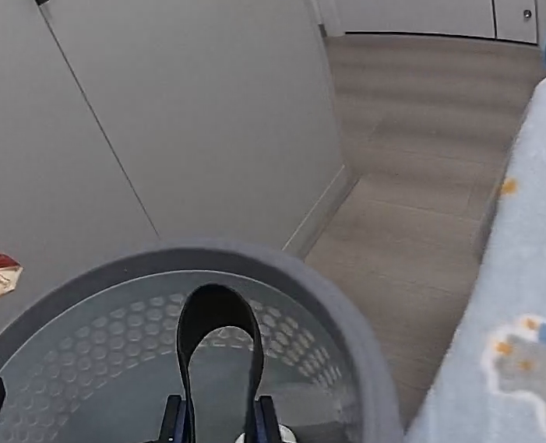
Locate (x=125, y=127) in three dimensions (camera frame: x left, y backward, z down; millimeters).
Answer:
(174, -552, -117)

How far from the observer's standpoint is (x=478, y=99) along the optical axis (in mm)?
1289

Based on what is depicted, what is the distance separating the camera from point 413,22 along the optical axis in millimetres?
1691

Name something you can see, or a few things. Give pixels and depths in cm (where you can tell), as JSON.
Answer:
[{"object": "bin", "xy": [343, 314], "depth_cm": 21.8}, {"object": "black elastic band", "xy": [217, 330]}]

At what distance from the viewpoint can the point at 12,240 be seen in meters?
0.45

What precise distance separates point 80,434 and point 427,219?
0.81 metres

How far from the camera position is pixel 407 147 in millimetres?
1172

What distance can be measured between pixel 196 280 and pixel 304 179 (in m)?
0.65

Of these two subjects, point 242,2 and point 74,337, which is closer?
point 74,337

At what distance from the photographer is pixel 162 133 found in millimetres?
604

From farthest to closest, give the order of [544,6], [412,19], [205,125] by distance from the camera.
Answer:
1. [412,19]
2. [544,6]
3. [205,125]

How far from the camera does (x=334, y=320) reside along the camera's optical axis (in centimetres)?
21.7

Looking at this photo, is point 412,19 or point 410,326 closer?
point 410,326

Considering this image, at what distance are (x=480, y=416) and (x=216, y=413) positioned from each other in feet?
0.80

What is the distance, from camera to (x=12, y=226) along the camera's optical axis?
44.4 centimetres

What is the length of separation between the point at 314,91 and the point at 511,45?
1.11 metres

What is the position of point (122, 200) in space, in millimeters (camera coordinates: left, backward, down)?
(182, -566, -28)

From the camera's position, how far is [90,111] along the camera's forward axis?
50.5 centimetres
